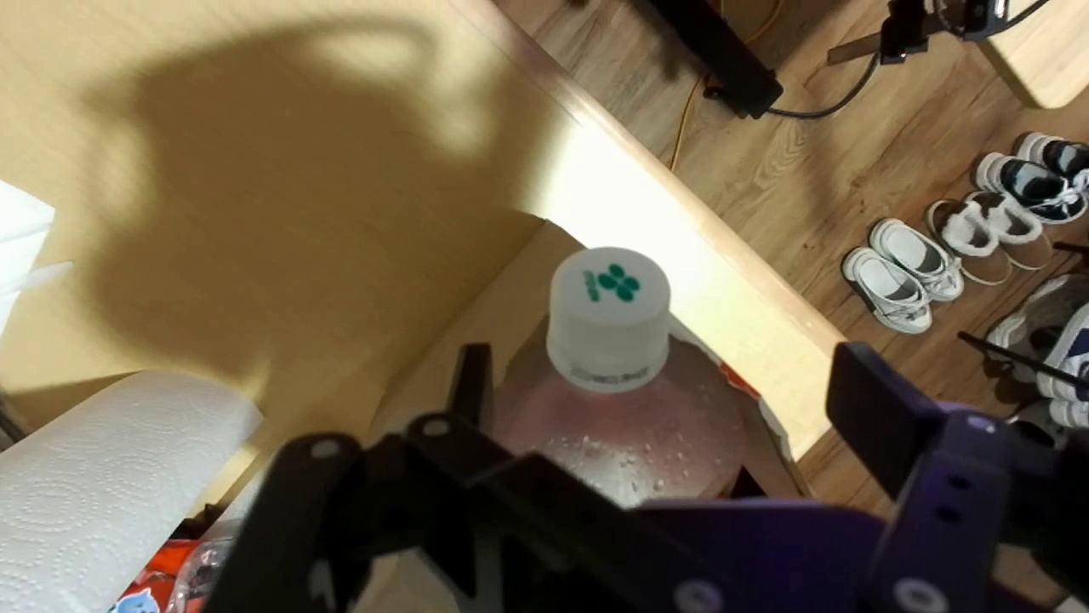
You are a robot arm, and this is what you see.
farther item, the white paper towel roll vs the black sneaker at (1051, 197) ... the black sneaker
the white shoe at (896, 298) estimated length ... 9.2 inches
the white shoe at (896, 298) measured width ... 4.2 inches
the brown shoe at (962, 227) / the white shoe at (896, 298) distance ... 8.0 inches
